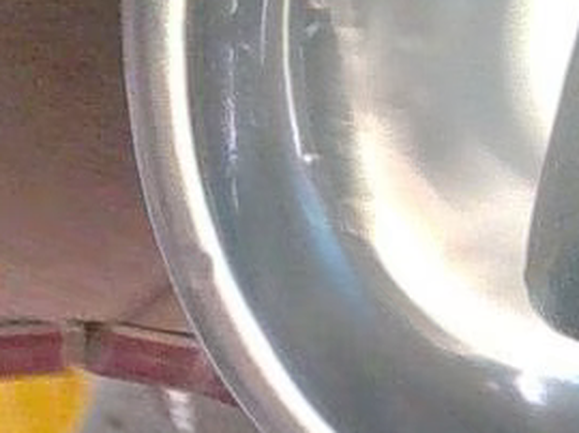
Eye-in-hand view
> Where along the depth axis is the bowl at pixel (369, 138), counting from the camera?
11.9 cm
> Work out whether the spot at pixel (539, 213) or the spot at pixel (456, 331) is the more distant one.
the spot at pixel (456, 331)
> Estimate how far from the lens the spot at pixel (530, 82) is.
12.9 cm
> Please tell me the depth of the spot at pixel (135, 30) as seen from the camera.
8.1 cm
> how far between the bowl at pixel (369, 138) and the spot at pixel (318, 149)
0.9 cm
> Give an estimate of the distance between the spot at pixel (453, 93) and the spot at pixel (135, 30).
5.8 cm
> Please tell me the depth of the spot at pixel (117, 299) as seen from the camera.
12.6 cm
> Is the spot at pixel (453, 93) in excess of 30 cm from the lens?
no
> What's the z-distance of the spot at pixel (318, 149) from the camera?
11.3 cm
